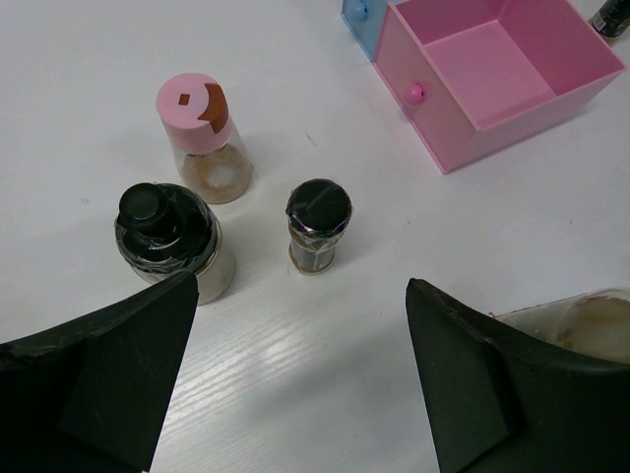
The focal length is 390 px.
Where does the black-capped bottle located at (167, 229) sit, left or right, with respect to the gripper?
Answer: left
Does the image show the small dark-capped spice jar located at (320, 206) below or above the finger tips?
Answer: above
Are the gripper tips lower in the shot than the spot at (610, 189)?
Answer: yes
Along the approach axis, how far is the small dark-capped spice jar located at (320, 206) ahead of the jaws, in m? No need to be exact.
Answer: 0.09 m
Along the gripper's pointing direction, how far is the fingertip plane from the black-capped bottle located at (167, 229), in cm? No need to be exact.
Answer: 6 cm
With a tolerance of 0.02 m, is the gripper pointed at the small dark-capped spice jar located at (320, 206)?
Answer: no
